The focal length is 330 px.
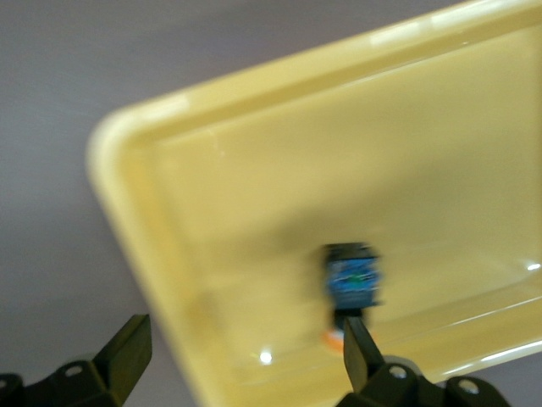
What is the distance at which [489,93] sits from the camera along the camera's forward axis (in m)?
0.228

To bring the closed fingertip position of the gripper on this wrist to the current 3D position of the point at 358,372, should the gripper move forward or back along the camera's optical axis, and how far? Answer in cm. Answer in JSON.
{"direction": "back", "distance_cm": 4.0}

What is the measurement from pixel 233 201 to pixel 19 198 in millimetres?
147

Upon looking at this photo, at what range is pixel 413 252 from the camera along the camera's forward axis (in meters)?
0.259

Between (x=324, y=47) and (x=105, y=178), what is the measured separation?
0.500 feet

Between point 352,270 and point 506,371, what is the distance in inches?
8.00

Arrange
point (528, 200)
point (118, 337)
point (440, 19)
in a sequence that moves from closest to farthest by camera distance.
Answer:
point (118, 337) < point (440, 19) < point (528, 200)

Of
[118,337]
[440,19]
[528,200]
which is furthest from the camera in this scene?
[528,200]

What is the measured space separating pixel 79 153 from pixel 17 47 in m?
0.070

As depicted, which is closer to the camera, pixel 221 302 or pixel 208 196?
pixel 208 196

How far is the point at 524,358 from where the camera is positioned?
295mm

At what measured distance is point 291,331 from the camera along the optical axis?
270mm

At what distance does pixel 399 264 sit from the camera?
10.27 inches

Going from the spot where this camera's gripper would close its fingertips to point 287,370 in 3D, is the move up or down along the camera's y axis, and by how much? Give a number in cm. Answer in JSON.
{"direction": "down", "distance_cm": 8.3}

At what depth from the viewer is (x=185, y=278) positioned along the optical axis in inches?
9.24

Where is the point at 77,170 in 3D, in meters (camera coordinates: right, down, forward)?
(-0.133, -0.023, 0.222)

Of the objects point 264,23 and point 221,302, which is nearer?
point 264,23

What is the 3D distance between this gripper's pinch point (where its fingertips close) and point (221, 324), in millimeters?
107

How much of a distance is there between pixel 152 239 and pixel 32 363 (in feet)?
0.534

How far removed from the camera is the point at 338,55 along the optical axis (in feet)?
0.643

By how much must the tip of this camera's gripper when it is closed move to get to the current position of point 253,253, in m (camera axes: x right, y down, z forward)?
(-0.004, -0.023, 0.084)

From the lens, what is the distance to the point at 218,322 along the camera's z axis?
0.259 meters

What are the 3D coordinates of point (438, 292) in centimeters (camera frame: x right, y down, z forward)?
(13.8, 7.3, 27.1)

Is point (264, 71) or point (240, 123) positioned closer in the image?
point (264, 71)

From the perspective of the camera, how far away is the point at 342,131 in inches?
8.97

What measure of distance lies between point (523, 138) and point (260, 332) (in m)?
0.250

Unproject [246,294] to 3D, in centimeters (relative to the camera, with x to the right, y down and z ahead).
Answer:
(-2.1, 7.0, 25.7)
